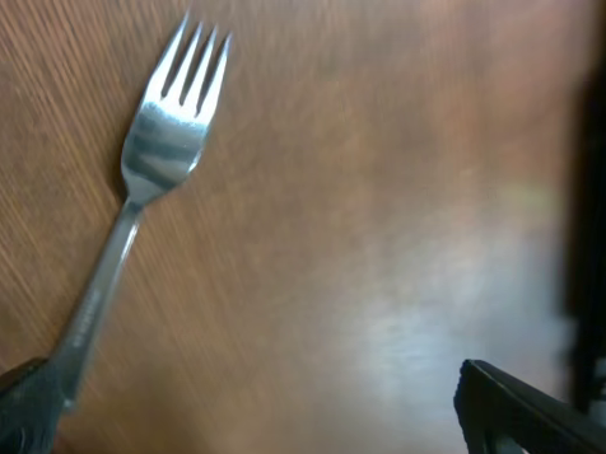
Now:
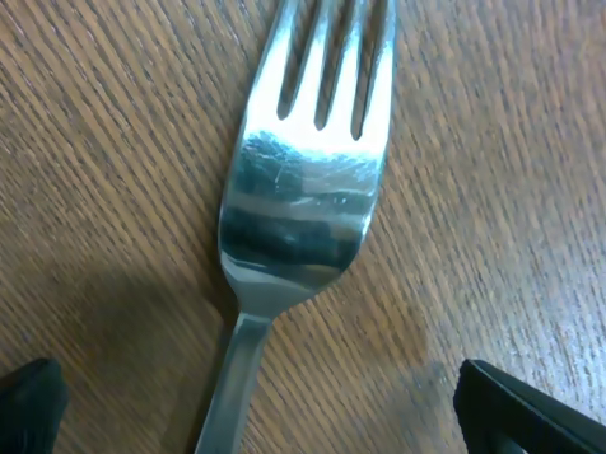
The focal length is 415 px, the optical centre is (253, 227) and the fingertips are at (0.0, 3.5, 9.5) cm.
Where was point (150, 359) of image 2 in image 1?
[70, 222]
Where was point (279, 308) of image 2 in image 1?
[149, 198]
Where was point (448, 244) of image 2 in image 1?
[245, 183]
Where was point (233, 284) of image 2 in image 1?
[126, 181]
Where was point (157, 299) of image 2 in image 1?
[79, 186]
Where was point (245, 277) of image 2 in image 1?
[132, 179]
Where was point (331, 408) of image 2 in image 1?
[173, 270]
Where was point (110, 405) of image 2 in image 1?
[39, 249]
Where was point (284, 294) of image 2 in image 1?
[152, 190]
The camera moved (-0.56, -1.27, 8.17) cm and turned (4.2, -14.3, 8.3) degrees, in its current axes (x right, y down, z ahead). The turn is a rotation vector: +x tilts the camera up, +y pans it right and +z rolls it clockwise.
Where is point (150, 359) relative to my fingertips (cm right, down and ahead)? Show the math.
Same point in image 1: (70, 222)
Lens distortion: small
With the camera's turn undone = (70, 222) rotated by (-4.2, 14.3, -8.3) degrees = (186, 269)
Parallax in y = 269 - 359 = -90 px
Pixels from centre = 269 - 227 = 42 px
Depth = (focal length * move down - pixels from centre * move ahead) / parallax = (415 * (-1.27) - 42 * 8.17) / (-90) = (-527.05 - 343.14) / (-90) = -870.19 / (-90) = 9.7 cm
Right of the camera = (x - centre x) * depth / focal length = (150 - 253) * 9.7 / 415 = -2.4 cm
Down from the camera = (y - centre y) * depth / focal length = (359 - 227) * 9.7 / 415 = 3.1 cm
Offset = (right, down, depth) - fingertips = (-2.4, 3.1, 9.7) - (0.0, 3.5, 9.5) = (-2.4, -0.4, 0.2) cm
If I closed now, would that point be between the fingertips? maybe
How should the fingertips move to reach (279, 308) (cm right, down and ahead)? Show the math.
Same point in image 1: (149, 198)
Lens distortion: small
With the camera's turn undone = (149, 198) rotated by (-4.2, 14.3, -8.3) degrees = (254, 236)
Parallax in y = 236 - 308 = -72 px
Pixels from centre = 236 - 227 = 9 px
Depth = (focal length * move down - pixels from centre * move ahead) / parallax = (415 * (-1.27) - 9 * 8.17) / (-72) = (-527.05 - 73.53) / (-72) = -600.58 / (-72) = 8.3 cm
Right of the camera = (x - centre x) * depth / focal length = (279 - 253) * 8.3 / 415 = 0.5 cm
Down from the camera = (y - centre y) * depth / focal length = (308 - 227) * 8.3 / 415 = 1.6 cm
Offset = (right, down, depth) - fingertips = (0.5, 1.6, 8.3) - (0.0, 3.5, 9.5) = (0.5, -1.9, -1.2) cm
If I closed now, would that point be between the fingertips? no
